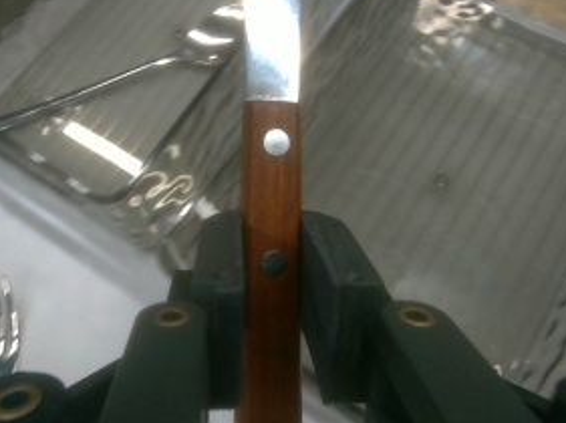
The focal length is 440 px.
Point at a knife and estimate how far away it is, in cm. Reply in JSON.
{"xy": [268, 411], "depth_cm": 8.4}
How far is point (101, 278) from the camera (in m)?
0.231
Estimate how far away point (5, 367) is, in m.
0.217
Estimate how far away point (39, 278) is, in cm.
23.3
